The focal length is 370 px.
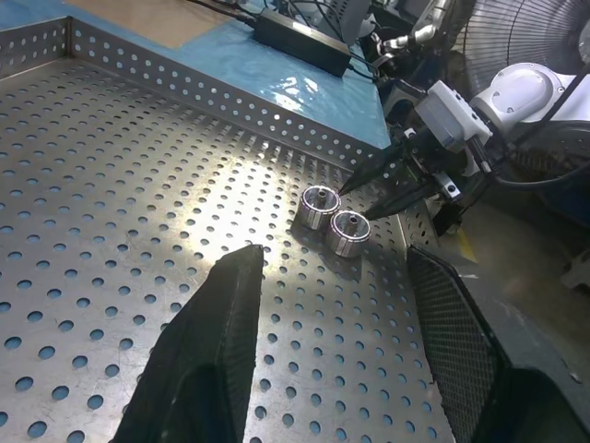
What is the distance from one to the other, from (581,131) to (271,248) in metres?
0.291

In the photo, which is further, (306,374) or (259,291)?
(306,374)

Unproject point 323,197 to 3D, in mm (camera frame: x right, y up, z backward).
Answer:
(25, 24, -319)

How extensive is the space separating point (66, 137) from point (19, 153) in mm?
39

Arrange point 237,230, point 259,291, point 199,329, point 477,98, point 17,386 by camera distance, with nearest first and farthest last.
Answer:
point 199,329, point 259,291, point 17,386, point 237,230, point 477,98

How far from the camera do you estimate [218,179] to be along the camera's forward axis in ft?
1.043

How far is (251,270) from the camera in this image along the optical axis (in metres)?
0.091

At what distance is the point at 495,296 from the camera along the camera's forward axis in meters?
0.072

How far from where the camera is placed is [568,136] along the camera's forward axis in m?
0.326

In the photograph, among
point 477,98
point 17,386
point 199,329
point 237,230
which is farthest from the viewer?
point 477,98

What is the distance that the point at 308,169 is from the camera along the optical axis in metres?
0.397

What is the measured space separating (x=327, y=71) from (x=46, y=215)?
0.629m

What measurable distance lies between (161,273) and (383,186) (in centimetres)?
29.5

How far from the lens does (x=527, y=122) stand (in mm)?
338

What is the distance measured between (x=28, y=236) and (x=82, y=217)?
0.033 m

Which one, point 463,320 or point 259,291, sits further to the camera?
point 259,291

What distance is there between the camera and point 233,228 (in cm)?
28.0

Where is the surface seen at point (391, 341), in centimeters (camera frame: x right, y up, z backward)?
(6.8, -8.3, -25.6)

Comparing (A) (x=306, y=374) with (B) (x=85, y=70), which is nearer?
(A) (x=306, y=374)

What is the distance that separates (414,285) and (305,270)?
176 millimetres

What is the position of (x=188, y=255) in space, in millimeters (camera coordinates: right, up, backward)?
(-70, -21, -242)

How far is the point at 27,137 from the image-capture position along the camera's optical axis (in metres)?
0.264

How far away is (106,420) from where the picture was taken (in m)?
0.156
